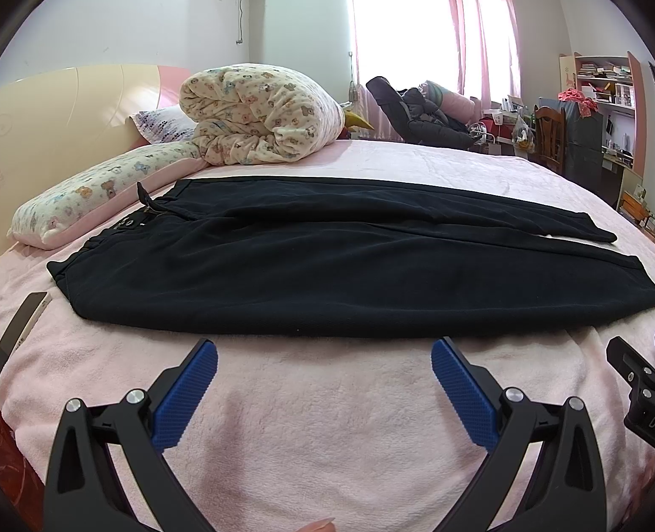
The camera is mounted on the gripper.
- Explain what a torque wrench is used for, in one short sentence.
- It tightens a bolt or nut to a chosen torque.
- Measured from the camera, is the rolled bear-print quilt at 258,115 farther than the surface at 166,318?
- yes
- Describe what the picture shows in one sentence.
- Black trousers are spread across a pink-covered bed, with two dark grippers with blue pads in front and a pillow, a rolled quilt, a bright window and shelves behind.
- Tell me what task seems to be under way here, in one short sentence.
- A pair of black trousers is laid flat on a bed, apparently ready to be folded by the grippers.
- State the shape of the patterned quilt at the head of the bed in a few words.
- A thick, rounded roll
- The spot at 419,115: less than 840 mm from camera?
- no
